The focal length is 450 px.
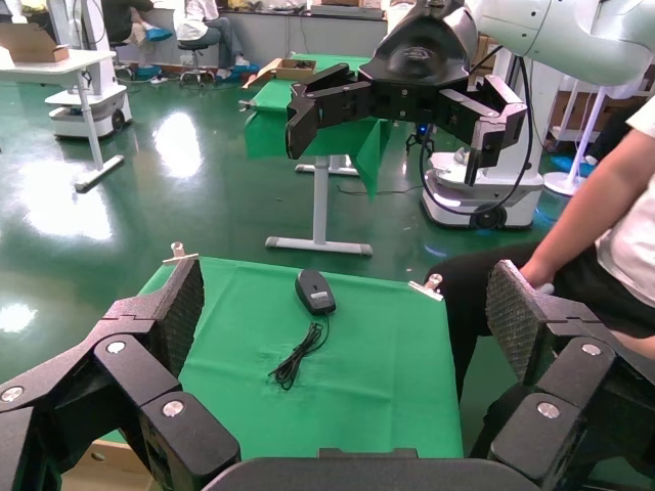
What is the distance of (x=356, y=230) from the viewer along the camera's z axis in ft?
8.896

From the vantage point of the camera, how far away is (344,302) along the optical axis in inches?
35.07

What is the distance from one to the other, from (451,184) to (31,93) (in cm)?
468.8

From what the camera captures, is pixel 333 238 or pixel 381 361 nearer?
pixel 381 361

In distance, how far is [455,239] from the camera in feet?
8.863

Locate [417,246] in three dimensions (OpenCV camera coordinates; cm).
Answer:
(52.1, 0.3, 261.3)

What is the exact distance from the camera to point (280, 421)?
649mm

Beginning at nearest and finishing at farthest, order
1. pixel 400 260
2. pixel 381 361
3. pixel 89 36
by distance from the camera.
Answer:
pixel 381 361, pixel 400 260, pixel 89 36

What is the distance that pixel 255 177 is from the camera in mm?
3277

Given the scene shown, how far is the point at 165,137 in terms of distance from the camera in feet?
12.697

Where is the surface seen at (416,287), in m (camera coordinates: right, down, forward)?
(0.187, 0.090, 0.947)

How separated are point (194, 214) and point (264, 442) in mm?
2327

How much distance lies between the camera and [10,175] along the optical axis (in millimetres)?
3071

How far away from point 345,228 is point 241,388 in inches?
81.92

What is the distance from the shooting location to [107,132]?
3850 millimetres

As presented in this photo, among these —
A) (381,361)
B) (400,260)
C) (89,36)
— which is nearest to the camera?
(381,361)

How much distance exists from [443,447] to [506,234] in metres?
2.334

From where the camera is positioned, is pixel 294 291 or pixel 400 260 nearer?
pixel 294 291

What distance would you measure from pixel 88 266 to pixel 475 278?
2.029m

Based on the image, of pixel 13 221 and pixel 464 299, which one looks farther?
pixel 13 221

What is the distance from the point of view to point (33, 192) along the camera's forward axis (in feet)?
9.456

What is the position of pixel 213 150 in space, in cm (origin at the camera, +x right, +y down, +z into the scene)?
(-95.0, -78.7, 369.1)

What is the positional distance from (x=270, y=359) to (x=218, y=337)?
0.351ft
